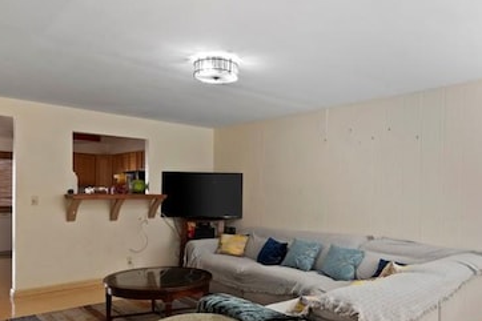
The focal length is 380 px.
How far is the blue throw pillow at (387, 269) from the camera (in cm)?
367.4
